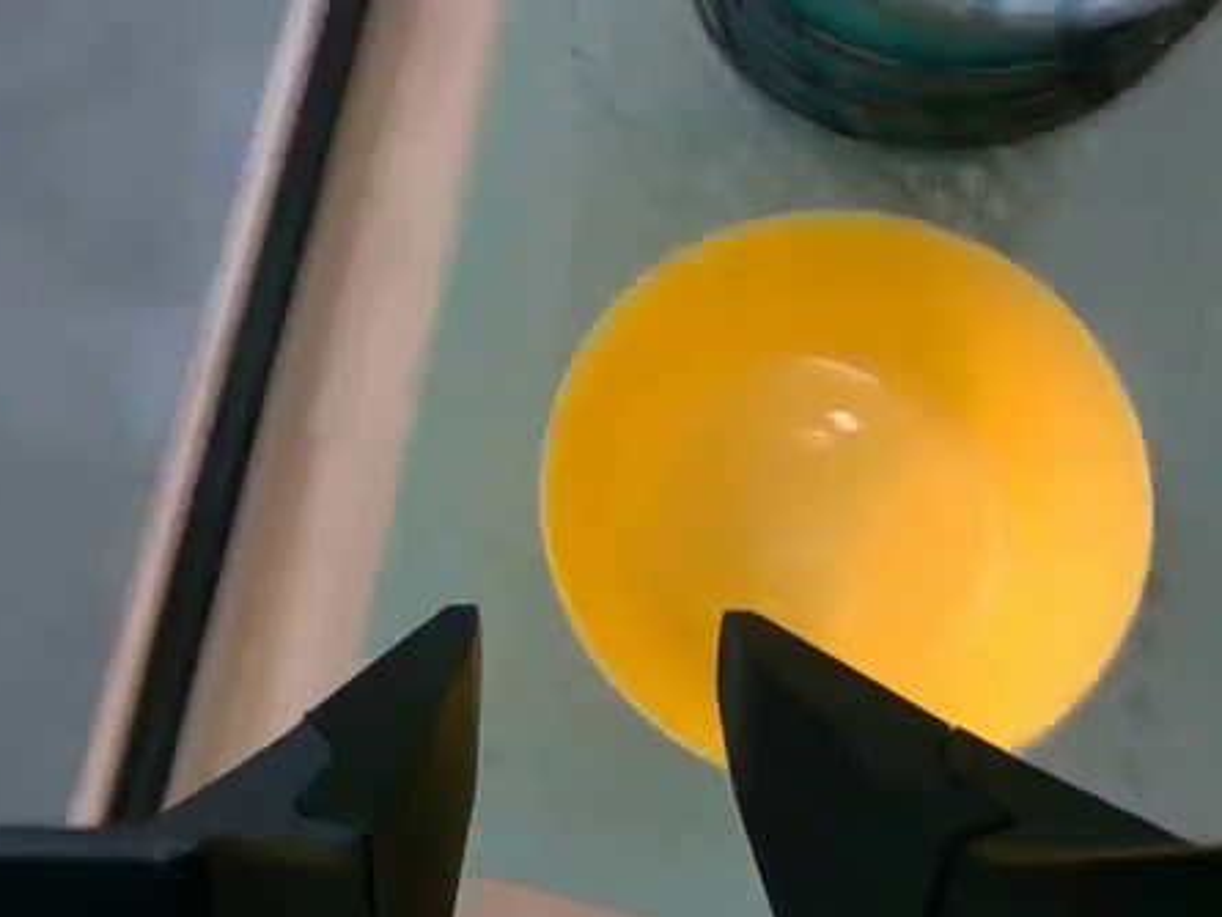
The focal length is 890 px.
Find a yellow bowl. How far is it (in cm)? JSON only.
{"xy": [847, 462], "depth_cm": 21.5}
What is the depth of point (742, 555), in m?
0.22
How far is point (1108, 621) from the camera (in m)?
0.18
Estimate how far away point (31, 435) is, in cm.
147.0
